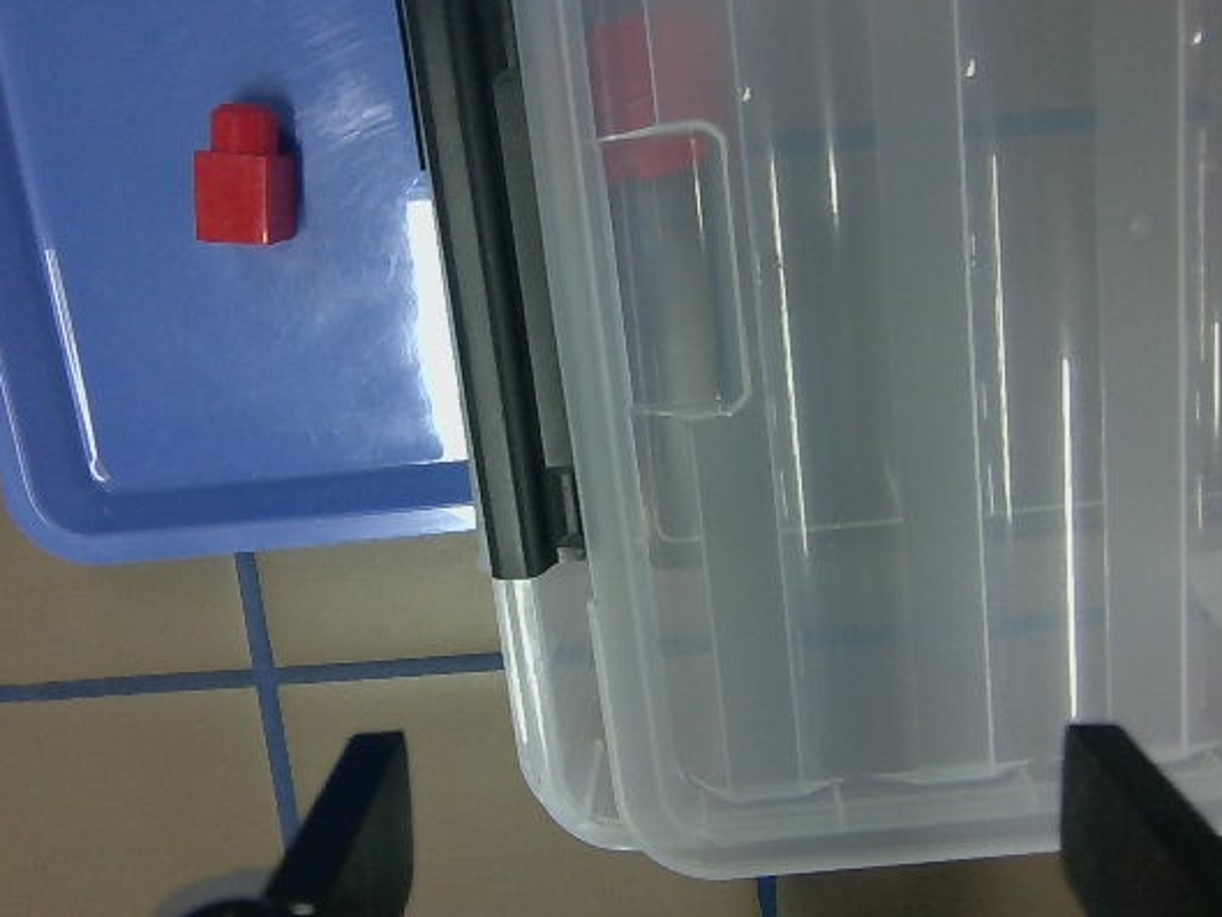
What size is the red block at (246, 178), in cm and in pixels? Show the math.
True size: about 5.8 cm
Endpoints: (246, 105), (246, 243)
Size in pixels = 243 - 105 = 138 px
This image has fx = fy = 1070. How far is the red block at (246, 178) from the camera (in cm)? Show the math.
Depth = focal length * true size / size in pixels = 1070 * 5.8 / 138 = 45.0 cm
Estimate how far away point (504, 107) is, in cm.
29.8
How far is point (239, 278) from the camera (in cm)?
48.5
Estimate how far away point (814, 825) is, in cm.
34.6
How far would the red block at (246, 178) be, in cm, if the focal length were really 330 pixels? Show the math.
Depth = focal length * true size / size in pixels = 330 * 5.8 / 138 = 13.9 cm
